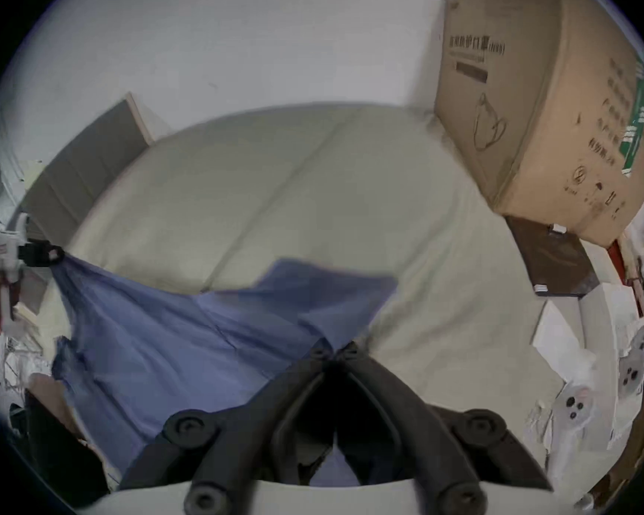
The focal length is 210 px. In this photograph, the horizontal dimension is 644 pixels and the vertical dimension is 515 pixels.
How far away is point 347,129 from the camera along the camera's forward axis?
48.5cm

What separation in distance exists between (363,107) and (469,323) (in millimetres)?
716

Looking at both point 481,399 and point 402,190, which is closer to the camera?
point 481,399

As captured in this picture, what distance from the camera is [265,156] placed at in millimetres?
434

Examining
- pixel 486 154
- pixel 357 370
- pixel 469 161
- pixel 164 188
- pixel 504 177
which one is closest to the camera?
pixel 357 370

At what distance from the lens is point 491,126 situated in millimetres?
262

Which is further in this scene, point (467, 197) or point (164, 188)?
point (164, 188)

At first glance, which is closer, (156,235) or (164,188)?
(156,235)

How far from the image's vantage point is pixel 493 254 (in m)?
0.248

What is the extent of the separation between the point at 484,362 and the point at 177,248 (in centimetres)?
46.9

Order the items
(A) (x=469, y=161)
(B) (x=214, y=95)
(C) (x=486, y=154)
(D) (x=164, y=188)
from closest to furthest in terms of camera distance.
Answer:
(C) (x=486, y=154), (A) (x=469, y=161), (D) (x=164, y=188), (B) (x=214, y=95)

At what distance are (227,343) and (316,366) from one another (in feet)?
0.590

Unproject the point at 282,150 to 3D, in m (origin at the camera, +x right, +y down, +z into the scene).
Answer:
(-0.094, -0.244, 0.441)

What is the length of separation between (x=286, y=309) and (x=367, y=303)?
0.092 metres

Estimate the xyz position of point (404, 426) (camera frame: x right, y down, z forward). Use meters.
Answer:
(0.022, 0.047, 0.044)

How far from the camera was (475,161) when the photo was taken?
1.129 feet

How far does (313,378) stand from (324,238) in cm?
22.6

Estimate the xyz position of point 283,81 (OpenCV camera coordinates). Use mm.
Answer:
(-161, -683, 626)

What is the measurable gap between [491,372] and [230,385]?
0.292 meters

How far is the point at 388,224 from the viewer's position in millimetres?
291

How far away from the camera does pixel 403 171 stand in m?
0.362

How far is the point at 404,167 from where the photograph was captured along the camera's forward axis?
37.2 cm

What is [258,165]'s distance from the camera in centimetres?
41.4
